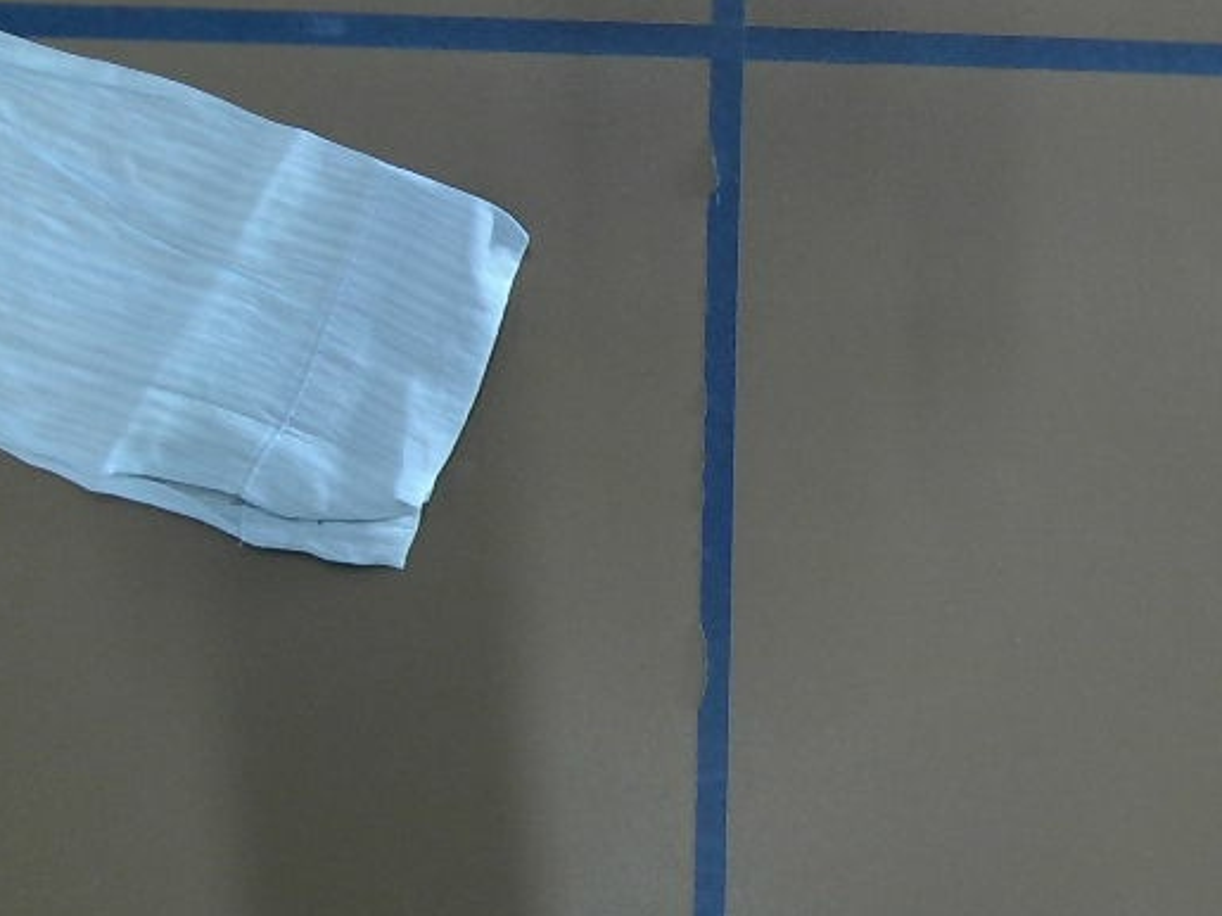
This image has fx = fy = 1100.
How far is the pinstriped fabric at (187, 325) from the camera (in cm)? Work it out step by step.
Physical size ≈ 12.1 cm
Edges: (129, 497), (258, 117)
Apparent size = √((258 - 129)² + (497 - 117)²) = 401 px
Distance from the camera = focal length · physical size / apparent size = 1100 · 12.1 / 401 = 33.2 cm
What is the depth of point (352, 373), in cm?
33.2
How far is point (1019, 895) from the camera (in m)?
0.352
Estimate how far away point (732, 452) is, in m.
0.341
